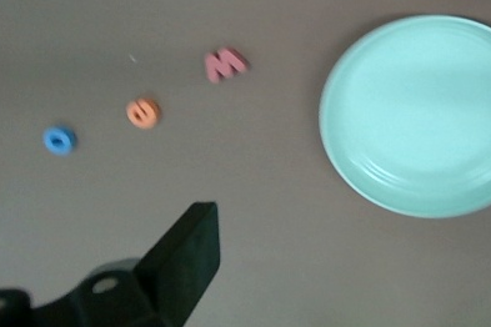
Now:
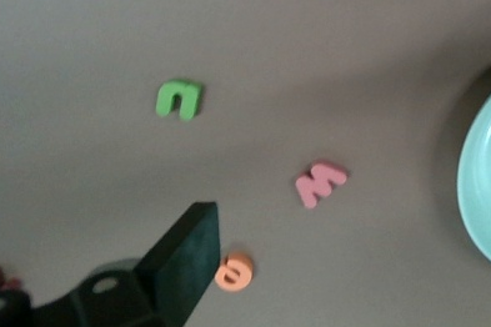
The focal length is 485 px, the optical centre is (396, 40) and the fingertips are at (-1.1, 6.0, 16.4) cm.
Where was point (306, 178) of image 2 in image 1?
[214, 57]
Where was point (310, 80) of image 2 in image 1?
out of view
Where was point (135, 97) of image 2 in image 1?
out of view
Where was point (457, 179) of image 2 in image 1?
[322, 90]
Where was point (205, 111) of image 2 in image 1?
out of view
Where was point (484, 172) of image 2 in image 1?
[348, 96]
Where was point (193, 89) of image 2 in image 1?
out of view
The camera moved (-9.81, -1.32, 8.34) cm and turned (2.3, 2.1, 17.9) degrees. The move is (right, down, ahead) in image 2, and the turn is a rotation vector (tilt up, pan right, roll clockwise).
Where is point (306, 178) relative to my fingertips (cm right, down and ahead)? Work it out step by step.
Match in image 1: (214, 57)
Lens distortion: small
Corrected for the turn = (214, 57) rotated by (-2.3, -2.1, -17.9) degrees = (210, 136)
Parallax in x = 210 − 306 = -96 px
Pixels from centre = 210 − 396 = -186 px
Depth = (focal length × move right − pixels from centre × move ahead) ÷ parallax = (485 × (-9.81) − (-186) × 8.34) ÷ (-96) = (-4757.85 − (-1551.24)) ÷ (-96) = -3206.61 ÷ (-96) = 33.4 cm
Right of the camera = (x − centre x) × depth ÷ focal length = (306 − 396) × 33.4 ÷ 485 = -6.2 cm
Down from the camera = (y − centre y) × depth ÷ focal length = (178 − 40) × 33.4 ÷ 485 = 9.5 cm
Offset = (right, down, depth) − fingertips = (-6.2, 9.5, 33.4) − (-1.1, 6.0, 16.4) = (-5.1, 3.5, 17.0) cm
Between the fingers? no
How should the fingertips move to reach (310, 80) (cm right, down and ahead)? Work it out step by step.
Match in image 1: out of view, so can't triangulate
Estimated depth ≈ 32.1 cm
Right of the camera = (x − centre x) × depth ÷ focal length = (310 − 396) × 32.1 ÷ 485 = -5.7 cm
Down from the camera = (y − centre y) × depth ÷ focal length = (80 − 40) × 32.1 ÷ 485 = 2.6 cm
Offset = (right, down, depth) − fingertips = (-5.7, 2.6, 32.1) − (-1.1, 6.0, 16.4) = (-4.6, -3.4, 15.7) cm
Between the fingers? no
